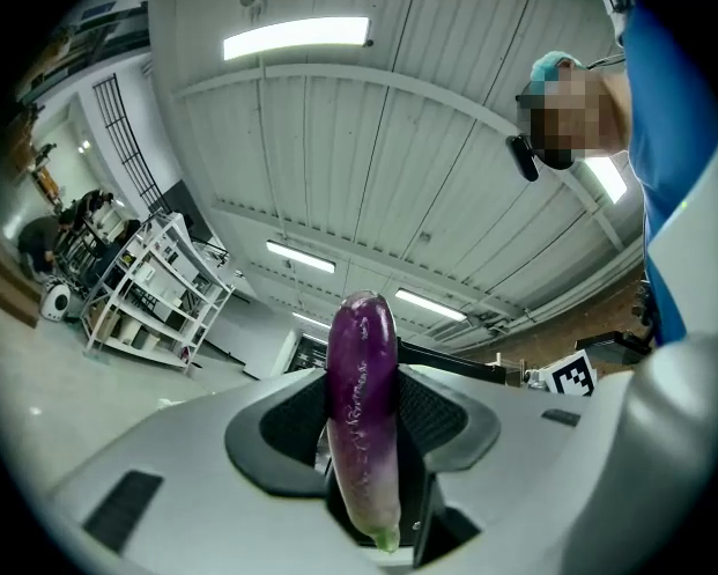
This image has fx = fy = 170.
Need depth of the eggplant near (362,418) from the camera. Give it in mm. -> 89 millimetres.
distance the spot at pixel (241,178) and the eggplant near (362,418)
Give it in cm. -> 307.0 centimetres.
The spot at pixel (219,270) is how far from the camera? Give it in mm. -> 3257 millimetres.
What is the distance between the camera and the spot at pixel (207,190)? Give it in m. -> 2.212 metres.
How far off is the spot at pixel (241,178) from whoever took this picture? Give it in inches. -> 79.2 inches.
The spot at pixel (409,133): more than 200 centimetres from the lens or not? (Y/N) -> N.
